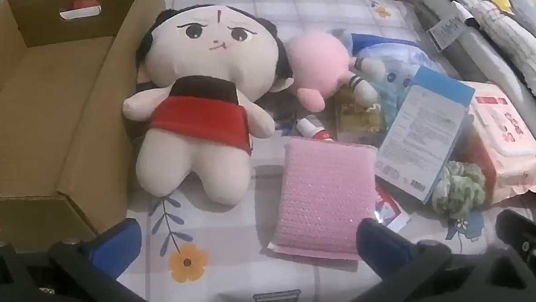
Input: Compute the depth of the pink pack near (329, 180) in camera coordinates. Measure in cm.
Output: It's roughly 28.7 cm from the lens.
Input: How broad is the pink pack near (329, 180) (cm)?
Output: It measures about 8.3 cm.
